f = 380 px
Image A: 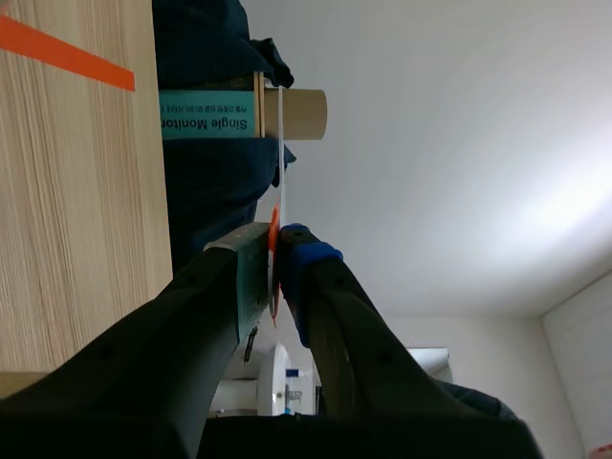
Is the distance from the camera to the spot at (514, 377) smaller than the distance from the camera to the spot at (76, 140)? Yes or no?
no
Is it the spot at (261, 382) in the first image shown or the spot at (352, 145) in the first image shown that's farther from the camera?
the spot at (261, 382) in the first image shown
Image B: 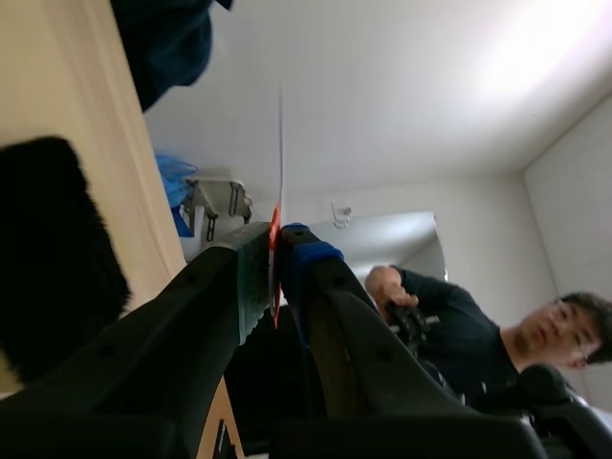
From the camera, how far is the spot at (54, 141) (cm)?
16.8 centimeters
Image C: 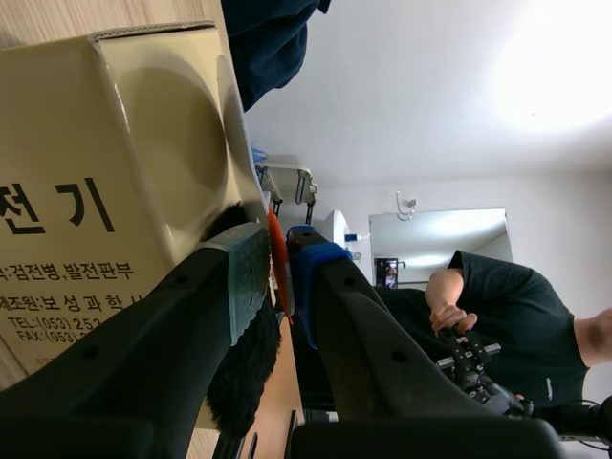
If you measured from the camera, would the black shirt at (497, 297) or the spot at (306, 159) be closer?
the black shirt at (497, 297)
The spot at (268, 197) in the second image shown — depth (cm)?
247.8 centimeters
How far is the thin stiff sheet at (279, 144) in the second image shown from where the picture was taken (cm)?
189.0 centimeters
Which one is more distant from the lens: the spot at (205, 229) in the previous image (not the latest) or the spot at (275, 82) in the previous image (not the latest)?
the spot at (205, 229) in the previous image (not the latest)
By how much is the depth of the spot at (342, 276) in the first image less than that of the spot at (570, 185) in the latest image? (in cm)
218.1 centimeters
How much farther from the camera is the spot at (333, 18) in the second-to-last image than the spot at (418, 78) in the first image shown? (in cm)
23.0 centimeters
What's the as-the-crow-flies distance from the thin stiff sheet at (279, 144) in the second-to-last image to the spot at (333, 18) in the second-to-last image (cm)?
76.2 centimeters
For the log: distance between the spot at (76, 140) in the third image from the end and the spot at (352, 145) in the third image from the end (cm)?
97.5 centimeters
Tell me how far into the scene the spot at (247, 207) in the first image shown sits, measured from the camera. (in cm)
58.2 centimeters
